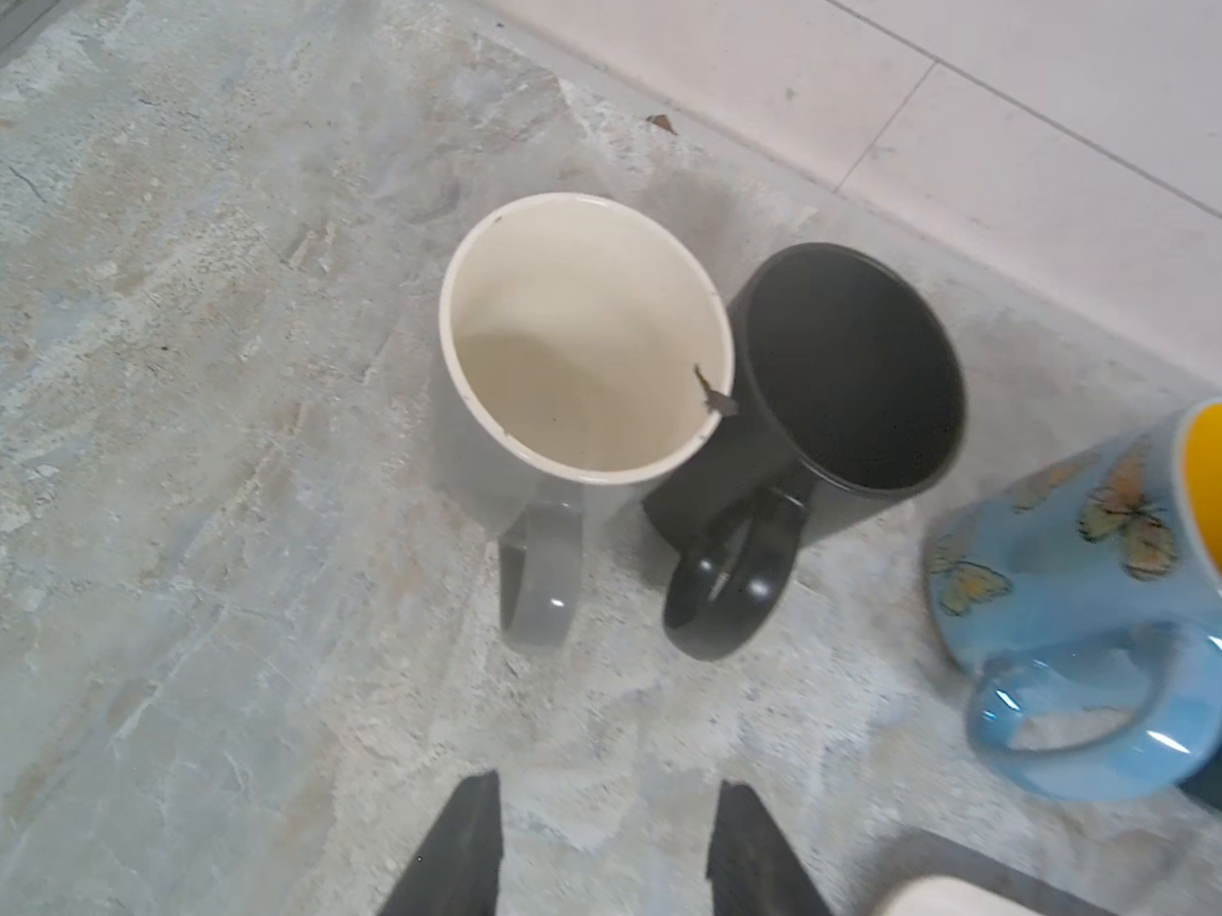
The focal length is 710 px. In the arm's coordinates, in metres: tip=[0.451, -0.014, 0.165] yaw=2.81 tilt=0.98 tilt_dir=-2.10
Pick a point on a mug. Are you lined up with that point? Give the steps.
Mug: pixel (1170, 578)
Where the gripper would land if it went straight down: (455, 812)
Error right in the image: about 0.189 m
Error up in the image: about 0.054 m
Image right, in the arm's axes = (cos(yaw), sin(yaw)) = (cos(2.81), sin(2.81)) = (-0.946, 0.326)
Image up, in the arm's axes = (-sin(yaw), cos(yaw)) = (-0.326, -0.946)
Move = error right * image right + error up * image up = 0.189 * (-0.946, 0.326) + 0.054 * (-0.326, -0.946) = (-0.196, 0.011) m
Goal = tip + move = (0.451, -0.014) + (-0.196, 0.011) = (0.255, -0.003) m
Distance to move = sqrt((-0.196)^2 + 0.011^2) = 0.196 m
Lined up (within 0.02 m)? 0.196 >= 0.02, so no
